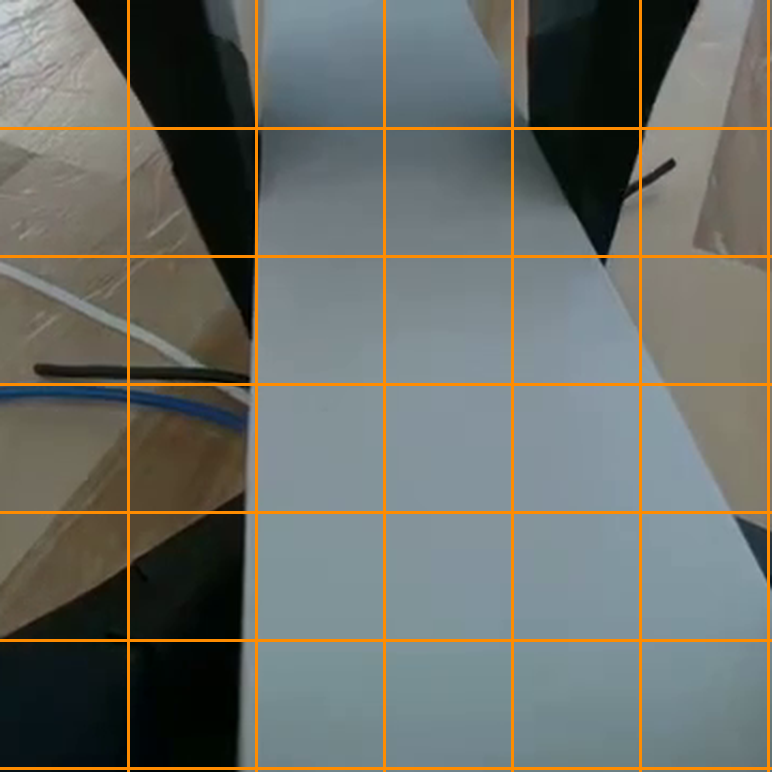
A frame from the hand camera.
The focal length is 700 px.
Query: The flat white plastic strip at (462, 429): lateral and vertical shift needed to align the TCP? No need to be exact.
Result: 0 inches left; 1 inch up
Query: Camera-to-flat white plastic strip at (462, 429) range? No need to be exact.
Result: 3 inches
